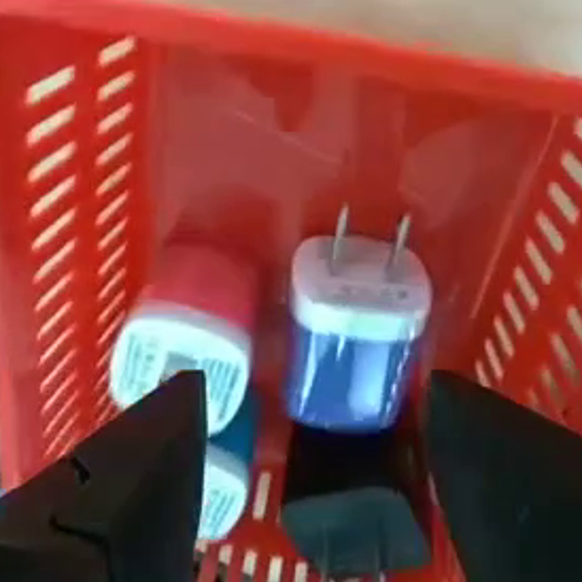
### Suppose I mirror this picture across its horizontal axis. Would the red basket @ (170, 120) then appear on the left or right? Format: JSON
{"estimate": "left"}

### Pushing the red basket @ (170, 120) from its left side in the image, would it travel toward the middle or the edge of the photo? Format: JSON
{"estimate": "the middle"}

